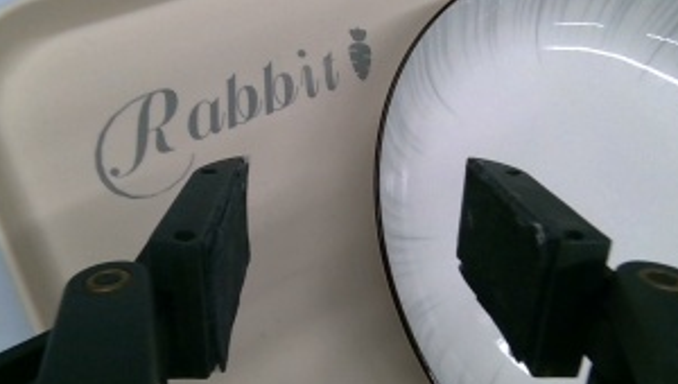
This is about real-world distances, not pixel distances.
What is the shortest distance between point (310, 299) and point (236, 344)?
2.6 centimetres

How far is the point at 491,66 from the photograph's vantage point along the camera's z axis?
18.6 centimetres

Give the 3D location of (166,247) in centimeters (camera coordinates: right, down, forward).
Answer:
(-2.7, 0.9, 7.4)

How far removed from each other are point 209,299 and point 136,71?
0.343 feet

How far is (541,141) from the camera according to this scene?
0.185 m

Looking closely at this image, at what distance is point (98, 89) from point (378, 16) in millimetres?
100

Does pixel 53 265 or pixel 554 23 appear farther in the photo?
pixel 554 23

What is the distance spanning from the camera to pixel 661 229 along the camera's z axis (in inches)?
7.45

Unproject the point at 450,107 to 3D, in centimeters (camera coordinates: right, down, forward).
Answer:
(4.0, -3.0, 17.7)

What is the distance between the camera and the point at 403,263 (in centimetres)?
16.0

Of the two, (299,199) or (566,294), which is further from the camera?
(299,199)

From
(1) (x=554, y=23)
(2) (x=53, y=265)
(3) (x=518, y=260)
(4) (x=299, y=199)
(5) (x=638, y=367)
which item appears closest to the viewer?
(5) (x=638, y=367)

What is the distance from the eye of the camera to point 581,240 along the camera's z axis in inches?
2.96

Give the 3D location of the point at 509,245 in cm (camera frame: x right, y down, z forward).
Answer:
(3.0, 0.9, 8.7)

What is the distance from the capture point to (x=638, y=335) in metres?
0.064

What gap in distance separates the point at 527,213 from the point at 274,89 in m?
0.104

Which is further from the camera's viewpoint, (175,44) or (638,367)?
(175,44)

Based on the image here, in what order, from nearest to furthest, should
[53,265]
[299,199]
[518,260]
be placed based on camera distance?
[518,260], [53,265], [299,199]

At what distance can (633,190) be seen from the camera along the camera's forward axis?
0.625 ft

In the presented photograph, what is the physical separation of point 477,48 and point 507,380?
11.5 cm

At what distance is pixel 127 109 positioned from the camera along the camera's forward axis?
0.150 m

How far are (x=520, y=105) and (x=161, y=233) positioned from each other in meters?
0.152

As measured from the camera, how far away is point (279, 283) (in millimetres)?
149
